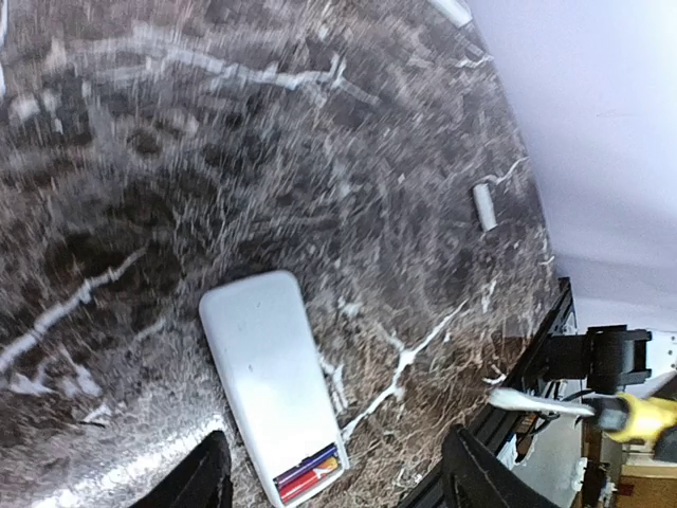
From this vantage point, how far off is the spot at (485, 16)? 52.5cm or so.
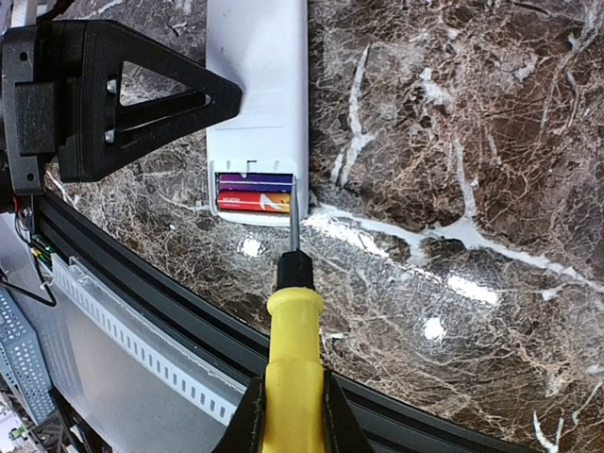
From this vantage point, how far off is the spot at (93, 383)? 37.7cm or so.
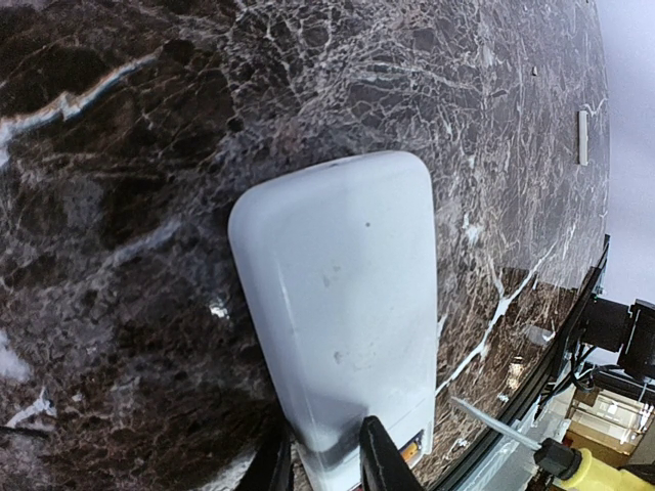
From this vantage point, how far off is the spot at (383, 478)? 6.1cm or so.
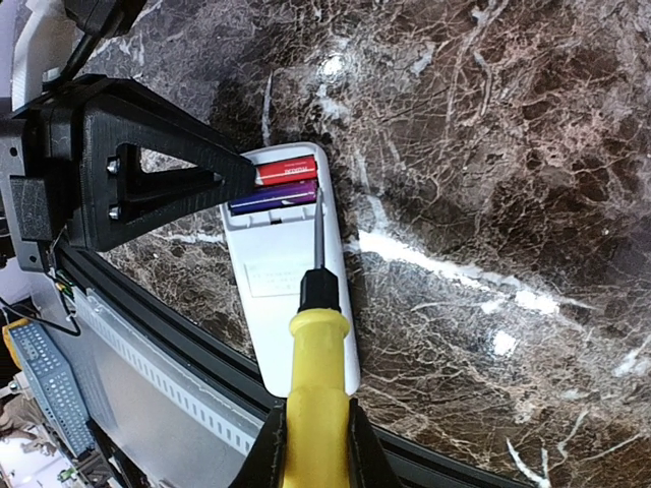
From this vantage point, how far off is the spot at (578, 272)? 11.5cm or so.
